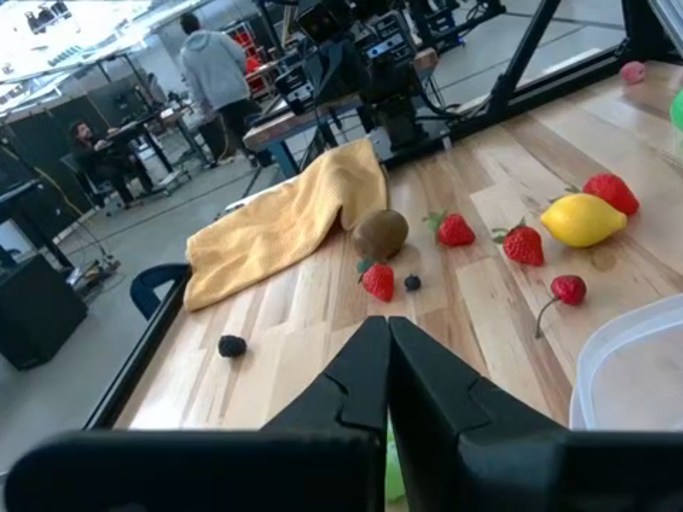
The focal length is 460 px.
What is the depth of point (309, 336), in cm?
43.0
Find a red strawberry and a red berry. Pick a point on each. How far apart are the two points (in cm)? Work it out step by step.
Red strawberry: pixel (606, 185), depth: about 38.1 cm
Red berry: pixel (379, 276), depth: about 43.0 cm
Difference in the image plane: about 20.2 cm
Depth difference = 43.0 - 38.1 = 4.9 cm
Total distance = sqrt(difference in the image plane^2 + depth difference^2) = sqrt(20.2^2 + 4.9^2) = 20.8 cm
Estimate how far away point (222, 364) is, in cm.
45.7
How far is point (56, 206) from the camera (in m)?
4.10
